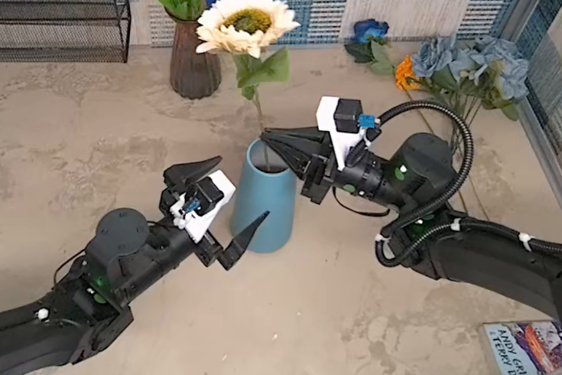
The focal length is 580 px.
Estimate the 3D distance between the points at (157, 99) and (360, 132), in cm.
55.8
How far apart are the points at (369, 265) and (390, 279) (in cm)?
3.7
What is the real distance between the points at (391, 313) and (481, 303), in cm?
14.3
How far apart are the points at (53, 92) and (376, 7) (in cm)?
69.5
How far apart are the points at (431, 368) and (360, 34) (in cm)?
65.7
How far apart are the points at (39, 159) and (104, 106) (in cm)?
16.4
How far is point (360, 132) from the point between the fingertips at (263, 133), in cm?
13.7
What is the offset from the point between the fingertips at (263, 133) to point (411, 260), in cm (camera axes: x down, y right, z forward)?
14.4, 16.4, -8.7
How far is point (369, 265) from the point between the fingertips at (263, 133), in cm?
33.5
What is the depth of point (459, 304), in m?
0.894
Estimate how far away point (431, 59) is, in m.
1.092
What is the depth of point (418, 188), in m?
0.661
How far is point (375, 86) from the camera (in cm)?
118.4
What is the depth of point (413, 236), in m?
0.677
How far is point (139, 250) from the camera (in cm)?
61.4
